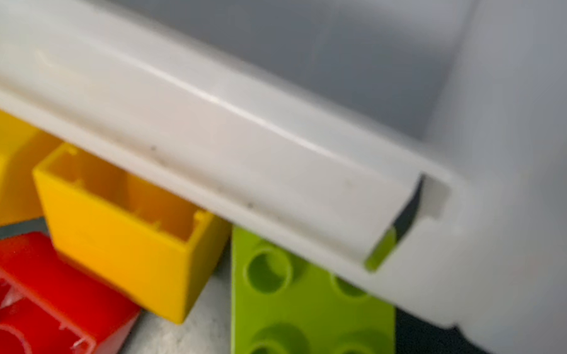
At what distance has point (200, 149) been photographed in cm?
6.7

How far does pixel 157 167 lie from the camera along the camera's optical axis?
7.2 cm

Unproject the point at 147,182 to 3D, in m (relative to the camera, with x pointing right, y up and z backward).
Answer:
(-0.026, -0.001, -0.081)

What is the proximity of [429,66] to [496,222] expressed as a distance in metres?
0.049

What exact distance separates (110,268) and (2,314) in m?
0.030

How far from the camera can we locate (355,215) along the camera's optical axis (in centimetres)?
6.3

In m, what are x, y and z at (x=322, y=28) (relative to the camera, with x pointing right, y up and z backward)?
(0.009, 0.032, -0.095)

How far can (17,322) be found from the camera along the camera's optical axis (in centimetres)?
9.0

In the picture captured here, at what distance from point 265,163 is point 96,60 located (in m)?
0.029

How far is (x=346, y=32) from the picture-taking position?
0.094 metres

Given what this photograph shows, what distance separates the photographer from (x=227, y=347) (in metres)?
0.105

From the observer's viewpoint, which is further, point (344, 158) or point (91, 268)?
point (91, 268)

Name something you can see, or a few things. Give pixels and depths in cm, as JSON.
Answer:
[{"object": "green brick", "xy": [311, 326], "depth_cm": 7.8}]

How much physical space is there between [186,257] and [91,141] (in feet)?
0.083

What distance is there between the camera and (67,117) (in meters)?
0.074

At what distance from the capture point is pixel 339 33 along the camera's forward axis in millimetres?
95

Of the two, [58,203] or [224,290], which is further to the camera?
[224,290]

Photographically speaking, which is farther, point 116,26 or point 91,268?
point 91,268
